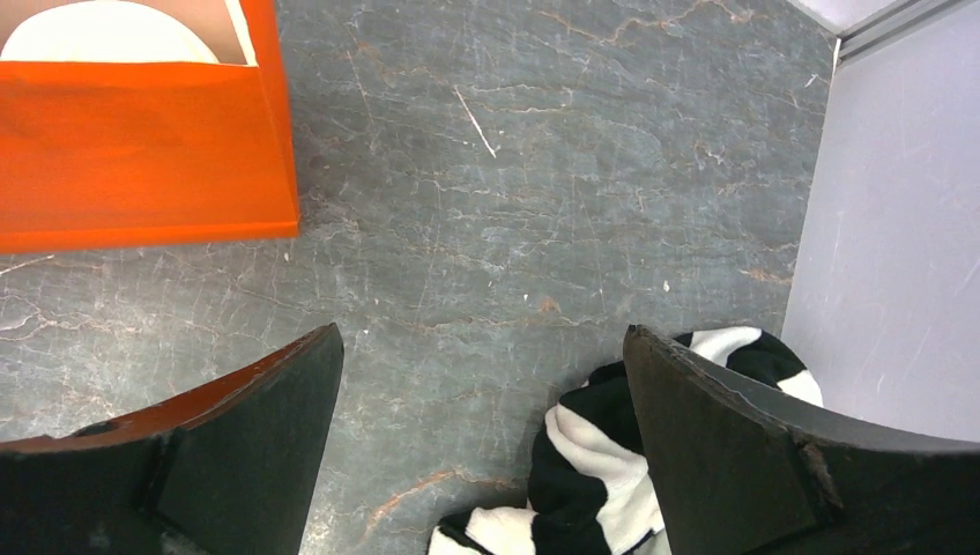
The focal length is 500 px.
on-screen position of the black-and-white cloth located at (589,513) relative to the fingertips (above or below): Below
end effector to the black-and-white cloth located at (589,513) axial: 0.008 m
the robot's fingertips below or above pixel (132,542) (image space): Above
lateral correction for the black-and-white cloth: Right
